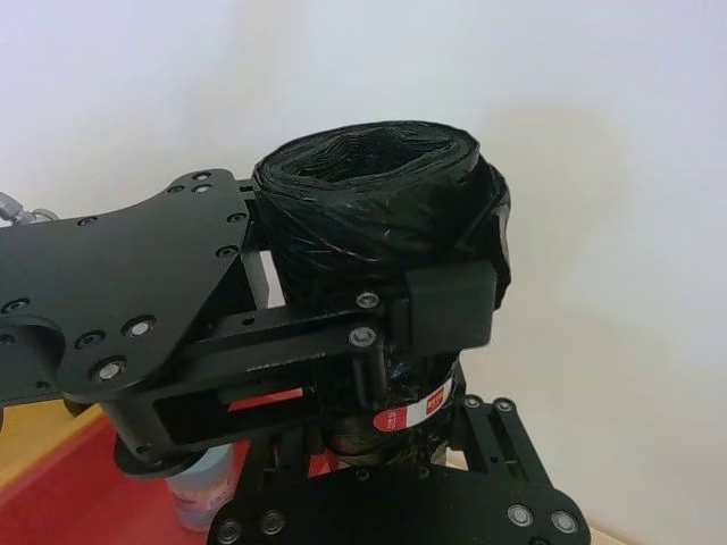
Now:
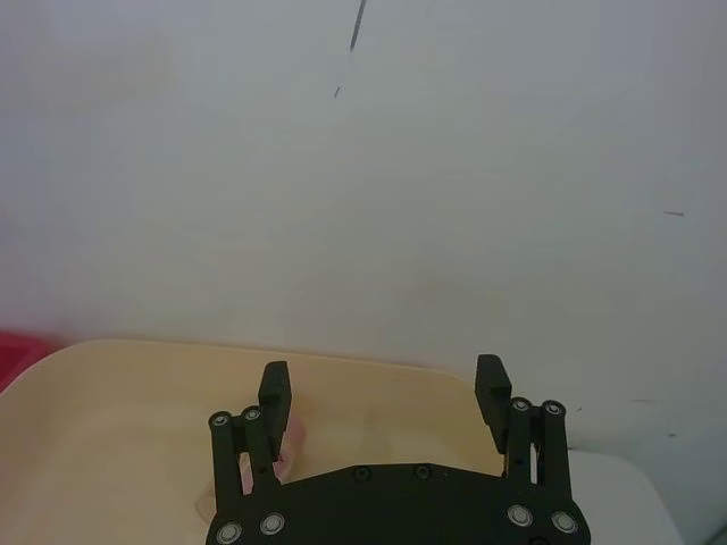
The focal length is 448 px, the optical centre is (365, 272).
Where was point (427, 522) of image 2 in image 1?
on the gripper
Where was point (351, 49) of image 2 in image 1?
out of view
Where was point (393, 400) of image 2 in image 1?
out of view
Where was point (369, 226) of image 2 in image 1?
out of view
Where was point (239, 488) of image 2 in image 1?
on the gripper
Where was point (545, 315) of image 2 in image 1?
out of view
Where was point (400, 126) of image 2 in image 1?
out of view
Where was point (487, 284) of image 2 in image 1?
out of view
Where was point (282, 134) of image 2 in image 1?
out of view
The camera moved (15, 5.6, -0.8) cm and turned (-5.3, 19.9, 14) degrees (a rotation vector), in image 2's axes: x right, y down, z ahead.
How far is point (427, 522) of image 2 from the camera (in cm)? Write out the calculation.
Same point in image 1: it moves with the camera, so can't triangulate
Depth ≈ 9.6 cm
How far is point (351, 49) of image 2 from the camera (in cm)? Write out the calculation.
Same point in image 1: out of view, so can't triangulate
Depth ≈ 23.1 cm
